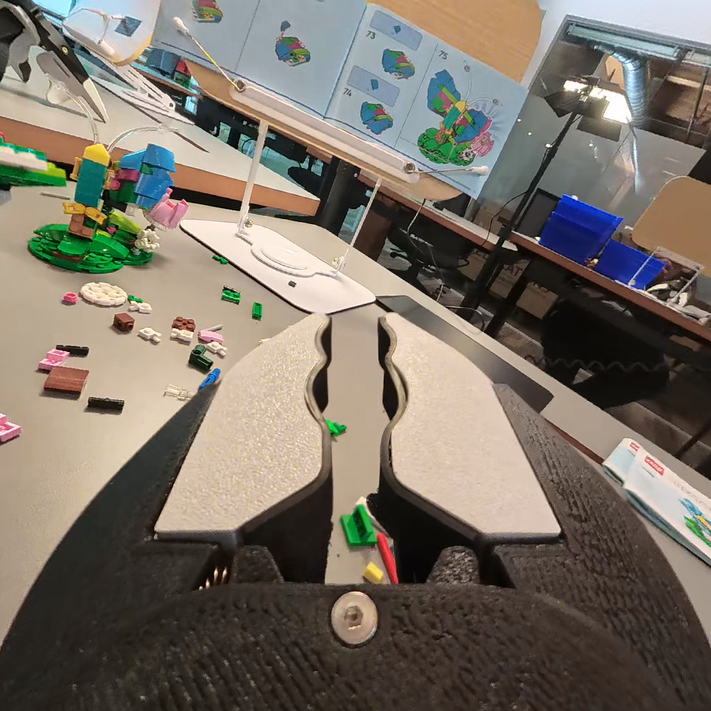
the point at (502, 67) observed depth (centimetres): 41.8
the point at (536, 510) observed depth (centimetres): 6.8
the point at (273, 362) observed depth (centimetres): 10.3
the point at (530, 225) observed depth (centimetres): 240.6
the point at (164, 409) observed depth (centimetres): 22.5
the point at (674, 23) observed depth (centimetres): 277.5
